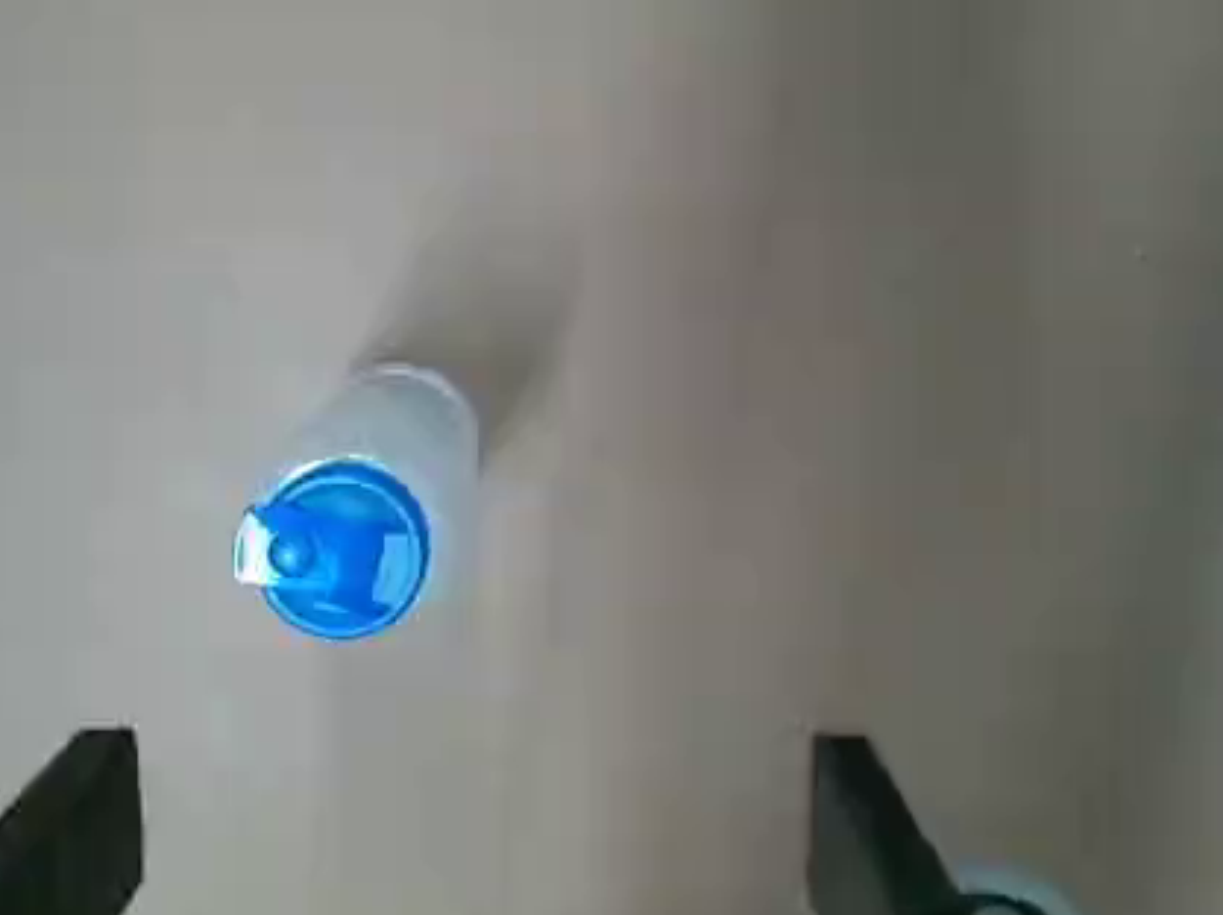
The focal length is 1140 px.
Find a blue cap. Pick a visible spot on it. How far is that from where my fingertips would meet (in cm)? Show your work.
Where the fingertips would meet: pixel (481, 752), depth ≈ 15.6 cm
Blue cap: pixel (338, 544), depth ≈ 41.0 cm
Ahead = object depth − fingertip depth = 41.0 − 15.6 = 25.4 cm
Right of the fingertips ≈ -6.5 cm
Down from the fingertips ≈ 0.7 cm
Distance = √(ahead² + right² + down²) = √(25.4² + (-6.5)² + 0.7²) = 26.2 cm
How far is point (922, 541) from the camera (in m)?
0.66
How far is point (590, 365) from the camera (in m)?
0.64
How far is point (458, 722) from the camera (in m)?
0.66
